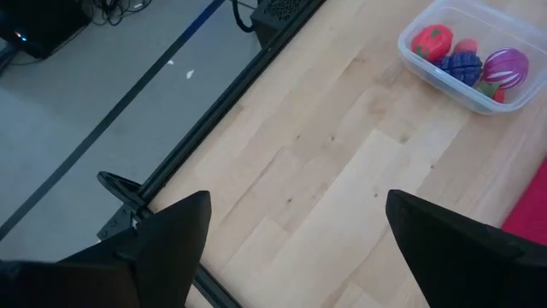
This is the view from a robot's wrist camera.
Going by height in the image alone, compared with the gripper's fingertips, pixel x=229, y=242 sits lower.
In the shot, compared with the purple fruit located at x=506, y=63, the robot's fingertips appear lower.
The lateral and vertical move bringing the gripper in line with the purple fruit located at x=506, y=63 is 0.280 metres to the right and 0.048 metres up.
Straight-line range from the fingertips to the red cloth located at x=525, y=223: 0.360 metres.
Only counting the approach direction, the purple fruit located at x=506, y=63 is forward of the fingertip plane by 0.270 metres.
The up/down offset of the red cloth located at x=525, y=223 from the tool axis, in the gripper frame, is 0.129 metres down.
